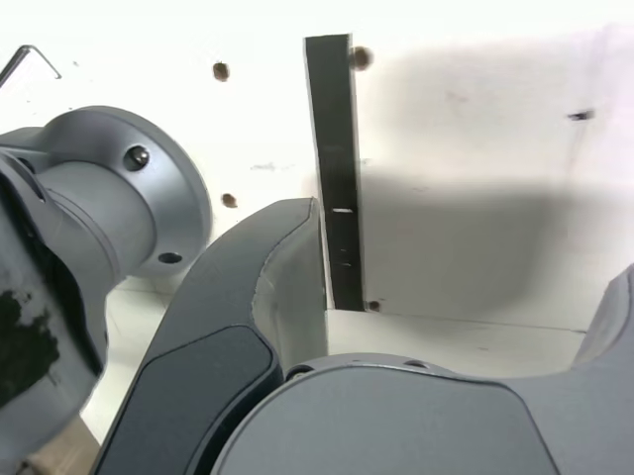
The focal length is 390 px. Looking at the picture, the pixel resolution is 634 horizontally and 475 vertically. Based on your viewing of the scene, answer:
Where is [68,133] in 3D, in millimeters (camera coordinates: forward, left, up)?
(190, 121, 52)

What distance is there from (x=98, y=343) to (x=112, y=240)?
48 millimetres

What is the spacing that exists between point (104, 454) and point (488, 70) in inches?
6.70

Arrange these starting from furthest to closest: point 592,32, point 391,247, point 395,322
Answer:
point 395,322 → point 391,247 → point 592,32

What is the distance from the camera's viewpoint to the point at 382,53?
0.158 meters

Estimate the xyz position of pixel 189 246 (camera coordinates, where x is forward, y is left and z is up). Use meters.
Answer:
(0.220, 0.071, -0.005)

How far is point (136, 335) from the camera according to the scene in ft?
0.986

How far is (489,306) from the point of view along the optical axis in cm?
21.1

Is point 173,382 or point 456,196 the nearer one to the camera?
point 173,382

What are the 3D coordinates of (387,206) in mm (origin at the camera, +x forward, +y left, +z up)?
(193, -37, 16)

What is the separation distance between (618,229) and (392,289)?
0.109 metres

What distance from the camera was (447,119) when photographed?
0.165 metres

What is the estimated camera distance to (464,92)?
0.519 ft

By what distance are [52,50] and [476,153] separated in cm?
21.0

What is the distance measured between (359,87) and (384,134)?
2.3cm

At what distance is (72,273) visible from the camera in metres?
0.155

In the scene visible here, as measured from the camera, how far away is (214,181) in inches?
8.21

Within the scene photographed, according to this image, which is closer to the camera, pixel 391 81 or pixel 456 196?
pixel 391 81

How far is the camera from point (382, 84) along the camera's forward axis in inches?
6.45

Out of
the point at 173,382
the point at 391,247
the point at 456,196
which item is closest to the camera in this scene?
the point at 173,382

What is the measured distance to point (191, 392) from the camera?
0.064m

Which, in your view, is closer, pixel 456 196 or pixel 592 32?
pixel 592 32

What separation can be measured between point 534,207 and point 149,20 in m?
0.194
